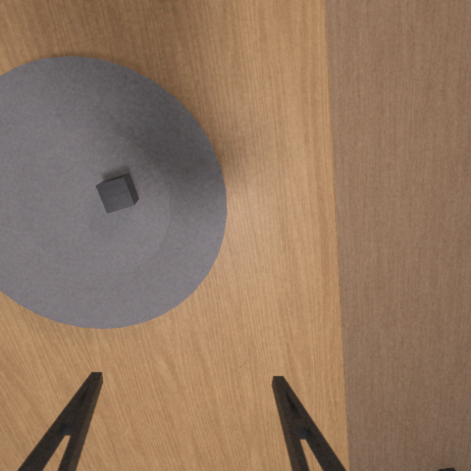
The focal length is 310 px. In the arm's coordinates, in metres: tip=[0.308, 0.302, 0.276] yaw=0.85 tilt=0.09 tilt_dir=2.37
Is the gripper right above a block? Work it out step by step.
Block: pixel (118, 192)
Spot straight below the gripper: (191, 225)
Offset right in the image ≈ -0.064 m
Offset up in the image ≈ 0.034 m
Image right, in the arm's axes = (cos(yaw), sin(yaw)) = (cos(0.85), sin(0.85)) = (0.660, 0.751)
Image up, in the arm's axes = (-sin(yaw), cos(yaw)) = (-0.751, 0.660)
Move = offset right × image right + offset up × image up = -0.064 × (0.660, 0.751) + 0.034 × (-0.751, 0.660) = (-0.068, -0.026) m
New position = tip + move = (0.308, 0.302) + (-0.068, -0.026) = (0.240, 0.276) m
Distance to move = √((-0.068)² + (-0.026)²) = 0.073 m
Lined up (within 0.02 m)? 0.073 ≥ 0.02, so no
